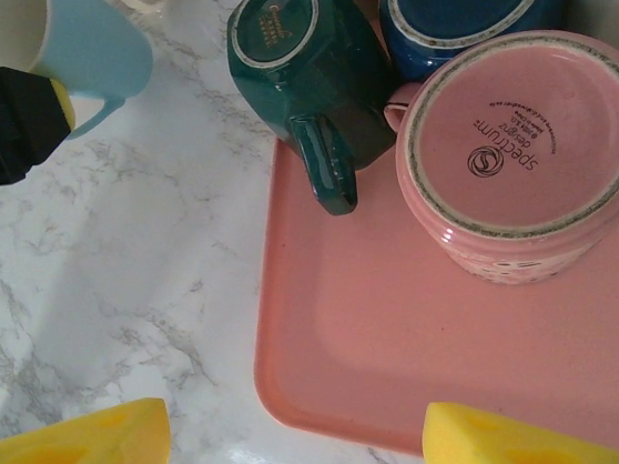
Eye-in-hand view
- what correction lines the end effector up with the dark blue mug at pixel column 472, row 11? horizontal and vertical
In m, please. Use signs: + is right and down.
= (+0.078, -0.090)
- How far in front of the end effector tip, along its axis, is the dark blue mug at pixel column 472, row 11, in m?
= 0.155
